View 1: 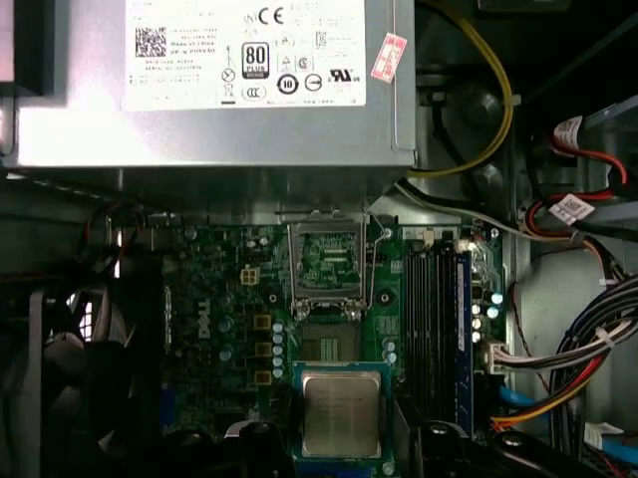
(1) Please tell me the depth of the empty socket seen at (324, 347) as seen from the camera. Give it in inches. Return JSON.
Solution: {"value_in": 10.4}
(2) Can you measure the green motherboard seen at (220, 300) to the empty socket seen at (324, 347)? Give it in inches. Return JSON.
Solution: {"value_in": 3.0}
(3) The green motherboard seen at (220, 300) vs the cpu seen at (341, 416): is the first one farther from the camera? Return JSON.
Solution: {"value": true}
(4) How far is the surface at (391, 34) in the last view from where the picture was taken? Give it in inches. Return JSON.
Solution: {"value_in": 5.0}
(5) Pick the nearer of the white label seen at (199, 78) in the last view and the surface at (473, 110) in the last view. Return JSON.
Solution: {"value": "white label seen at (199, 78) in the last view"}
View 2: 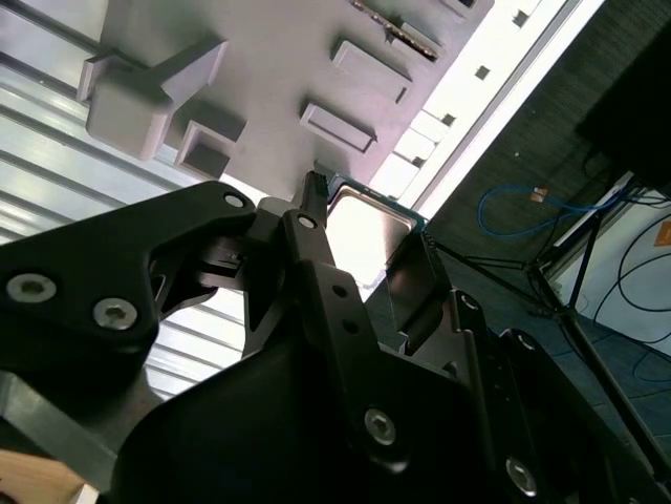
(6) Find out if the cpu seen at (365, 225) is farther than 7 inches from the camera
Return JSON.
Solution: {"value": false}
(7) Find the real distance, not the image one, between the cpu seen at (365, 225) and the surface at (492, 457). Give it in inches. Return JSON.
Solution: {"value_in": 3.5}
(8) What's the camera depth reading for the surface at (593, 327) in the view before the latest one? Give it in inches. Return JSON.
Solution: {"value_in": 8.3}
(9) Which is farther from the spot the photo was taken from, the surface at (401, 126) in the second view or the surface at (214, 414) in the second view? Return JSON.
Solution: {"value": "surface at (401, 126) in the second view"}
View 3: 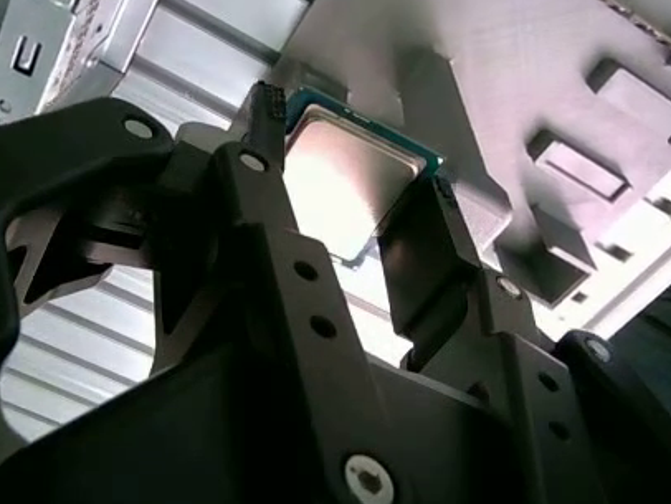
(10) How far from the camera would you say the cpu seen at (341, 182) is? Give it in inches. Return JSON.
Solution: {"value_in": 5.8}
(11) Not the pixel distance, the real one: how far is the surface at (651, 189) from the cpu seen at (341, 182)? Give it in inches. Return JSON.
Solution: {"value_in": 11.9}
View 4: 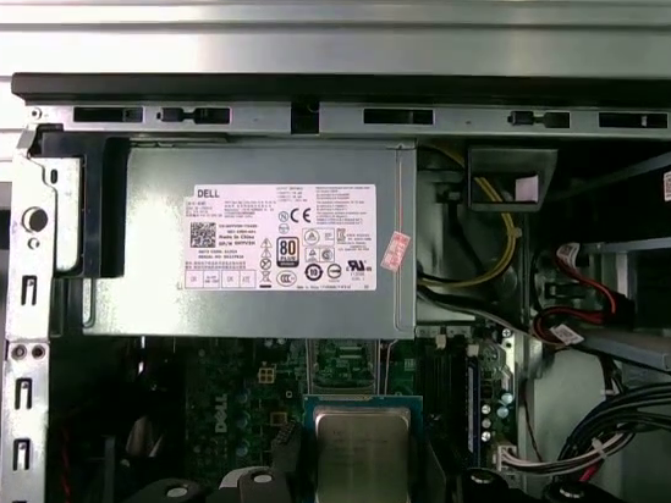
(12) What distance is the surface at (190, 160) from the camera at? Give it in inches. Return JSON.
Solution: {"value_in": 7.6}
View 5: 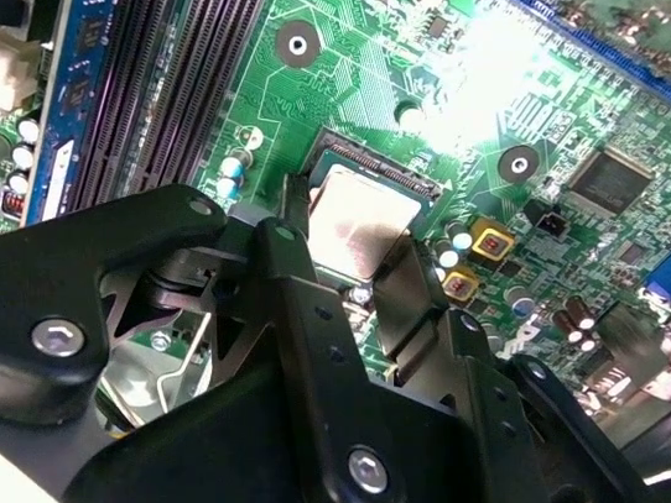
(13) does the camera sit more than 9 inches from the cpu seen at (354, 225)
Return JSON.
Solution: {"value": false}
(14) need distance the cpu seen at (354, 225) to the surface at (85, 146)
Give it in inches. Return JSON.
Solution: {"value_in": 3.2}
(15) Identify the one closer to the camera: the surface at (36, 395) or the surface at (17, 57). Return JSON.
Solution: {"value": "surface at (36, 395)"}
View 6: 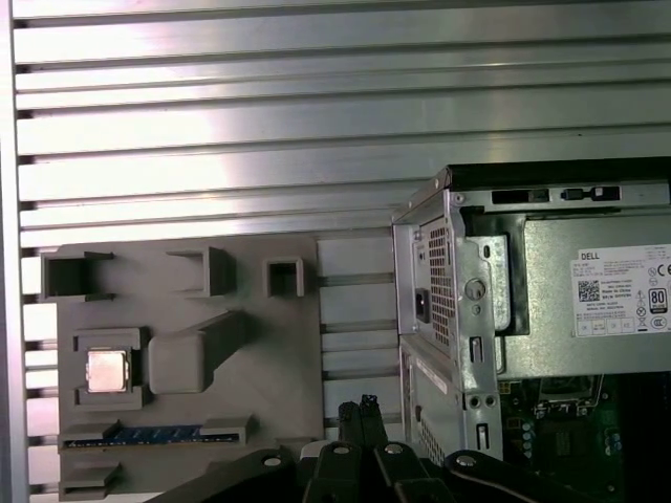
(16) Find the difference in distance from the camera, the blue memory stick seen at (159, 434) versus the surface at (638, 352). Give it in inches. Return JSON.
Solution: {"value_in": 5.1}
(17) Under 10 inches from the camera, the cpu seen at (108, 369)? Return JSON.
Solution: {"value": false}
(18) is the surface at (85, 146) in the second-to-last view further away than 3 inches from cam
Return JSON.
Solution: {"value": true}
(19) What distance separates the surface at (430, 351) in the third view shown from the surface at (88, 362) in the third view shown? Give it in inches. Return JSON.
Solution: {"value_in": 16.3}
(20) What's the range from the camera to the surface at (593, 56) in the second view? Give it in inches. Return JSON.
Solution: {"value_in": 42.2}
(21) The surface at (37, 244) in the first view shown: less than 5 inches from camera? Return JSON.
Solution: {"value": false}
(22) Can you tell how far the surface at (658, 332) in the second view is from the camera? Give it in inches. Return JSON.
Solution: {"value_in": 57.8}
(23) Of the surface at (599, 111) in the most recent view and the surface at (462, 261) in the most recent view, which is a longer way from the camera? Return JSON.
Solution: {"value": "surface at (599, 111) in the most recent view"}
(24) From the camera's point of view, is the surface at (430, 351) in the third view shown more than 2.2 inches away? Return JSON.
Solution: {"value": true}
